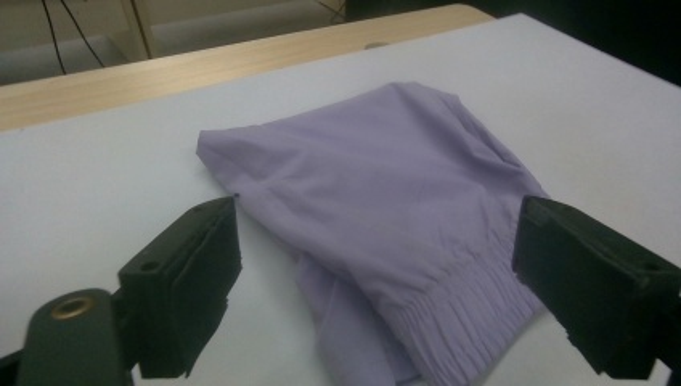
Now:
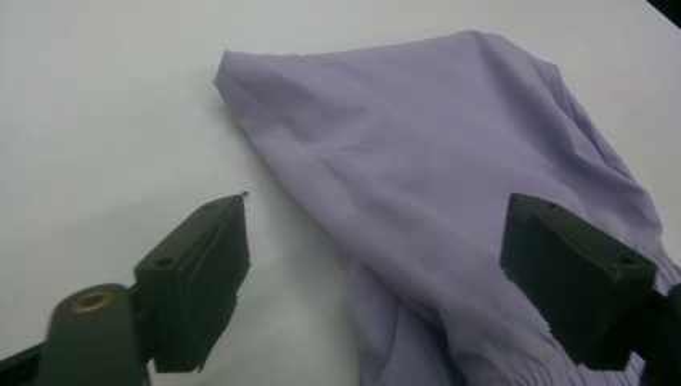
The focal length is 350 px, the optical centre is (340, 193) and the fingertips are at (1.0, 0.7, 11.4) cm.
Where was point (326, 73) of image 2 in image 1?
[277, 132]
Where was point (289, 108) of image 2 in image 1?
[247, 160]
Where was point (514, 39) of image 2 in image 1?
[428, 81]
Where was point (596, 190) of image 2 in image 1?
[497, 180]
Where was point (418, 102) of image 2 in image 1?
[347, 141]
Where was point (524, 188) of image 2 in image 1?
[441, 188]
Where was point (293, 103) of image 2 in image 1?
[249, 156]
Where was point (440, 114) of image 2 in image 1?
[365, 147]
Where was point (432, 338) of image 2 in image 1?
[365, 304]
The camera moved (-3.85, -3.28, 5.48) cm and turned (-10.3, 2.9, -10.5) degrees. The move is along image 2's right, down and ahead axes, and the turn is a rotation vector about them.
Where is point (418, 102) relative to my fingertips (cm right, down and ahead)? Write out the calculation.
In image 1: (347, 141)
Lens distortion: small
With the camera's turn undone = (347, 141) rotated by (10.3, -2.9, 10.5) degrees = (345, 75)
Parallax in x = 345 - 418 = -73 px
Pixels from centre = 345 - 340 = 5 px
Depth = (focal length * move right - pixels from centre * move ahead) / parallax = (350 * (-3.85) - 5 * 5.48) / (-73) = (-1347.5 - 27.4) / (-73) = -1374.9 / (-73) = 18.8 cm
Right of the camera = (x - centre x) * depth / focal length = (418 - 340) * 18.8 / 350 = 4.2 cm
Down from the camera = (y - centre y) * depth / focal length = (102 - 193) * 18.8 / 350 = -4.9 cm
From the fingertips = (right, down, depth) - fingertips = (4.2, -4.9, 18.8) - (1.0, 0.7, 11.4) = (3.2, -5.6, 7.4) cm
Between the fingers? no
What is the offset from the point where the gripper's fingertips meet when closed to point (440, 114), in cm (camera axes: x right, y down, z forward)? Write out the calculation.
In image 1: (365, 147)
Lens distortion: small
With the camera's turn undone = (365, 147) rotated by (10.3, -2.9, 10.5) degrees = (362, 85)
Parallax in x = 362 - 440 = -78 px
Pixels from centre = 362 - 340 = 22 px
Depth = (focal length * move right - pixels from centre * move ahead) / parallax = (350 * (-3.85) - 22 * 5.48) / (-78) = (-1347.5 - 120.56) / (-78) = -1468.06 / (-78) = 18.8 cm
Right of the camera = (x - centre x) * depth / focal length = (440 - 340) * 18.8 / 350 = 5.4 cm
Down from the camera = (y - centre y) * depth / focal length = (114 - 193) * 18.8 / 350 = -4.2 cm
From the fingertips = (right, down, depth) - fingertips = (5.4, -4.2, 18.8) - (1.0, 0.7, 11.4) = (4.4, -4.9, 7.4) cm
Between the fingers? no
